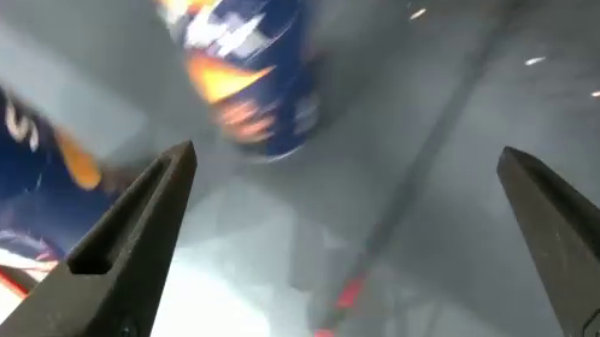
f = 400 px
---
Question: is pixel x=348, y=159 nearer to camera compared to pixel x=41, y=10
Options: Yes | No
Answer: Yes

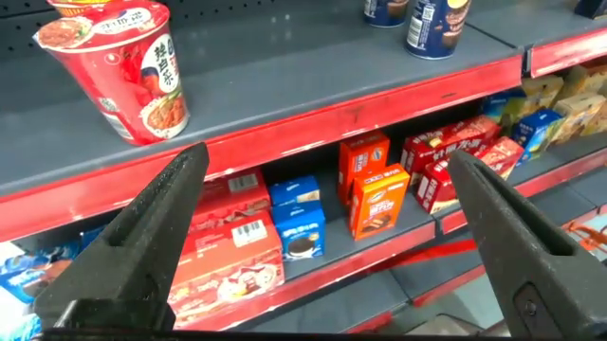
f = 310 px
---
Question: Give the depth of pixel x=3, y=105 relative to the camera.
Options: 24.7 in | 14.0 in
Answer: 14.0 in

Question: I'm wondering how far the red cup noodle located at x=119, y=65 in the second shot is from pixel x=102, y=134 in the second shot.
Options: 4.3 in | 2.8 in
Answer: 4.3 in

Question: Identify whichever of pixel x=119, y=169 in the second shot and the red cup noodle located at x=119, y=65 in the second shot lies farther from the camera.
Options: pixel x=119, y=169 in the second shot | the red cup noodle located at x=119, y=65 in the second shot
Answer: pixel x=119, y=169 in the second shot

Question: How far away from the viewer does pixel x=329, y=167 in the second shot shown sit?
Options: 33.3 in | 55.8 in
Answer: 33.3 in

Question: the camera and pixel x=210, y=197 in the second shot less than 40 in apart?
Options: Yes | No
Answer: Yes

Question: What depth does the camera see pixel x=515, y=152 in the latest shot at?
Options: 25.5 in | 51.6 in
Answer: 25.5 in

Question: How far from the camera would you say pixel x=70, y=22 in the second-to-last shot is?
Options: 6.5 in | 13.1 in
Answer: 13.1 in

